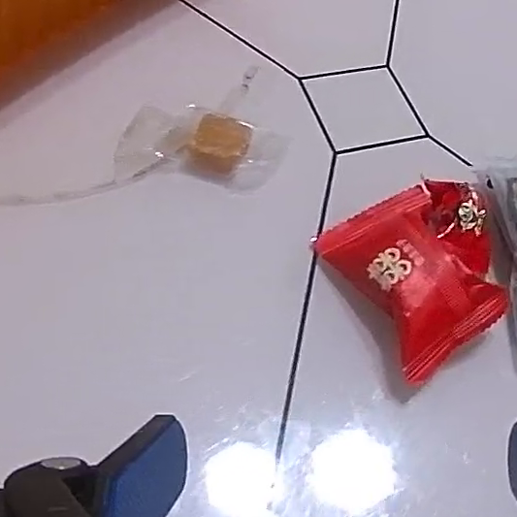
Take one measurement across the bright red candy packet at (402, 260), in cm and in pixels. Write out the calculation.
Real span ≈ 6.1 cm
Opposite edges: (367, 210), (461, 344)
Span in the image = sqrt((461 - 367)^2 + (344 - 210)^2) = 164 px
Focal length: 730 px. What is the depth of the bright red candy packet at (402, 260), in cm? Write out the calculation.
Depth = focal length * real span / span in the image = 730 * 6.1 / 164 = 27.2 cm
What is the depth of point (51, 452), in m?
0.21
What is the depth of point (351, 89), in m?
0.32
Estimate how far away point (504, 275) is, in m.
0.28
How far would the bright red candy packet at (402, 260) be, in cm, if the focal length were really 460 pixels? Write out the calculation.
Depth = focal length * real span / span in the image = 460 * 6.1 / 164 = 17.1 cm
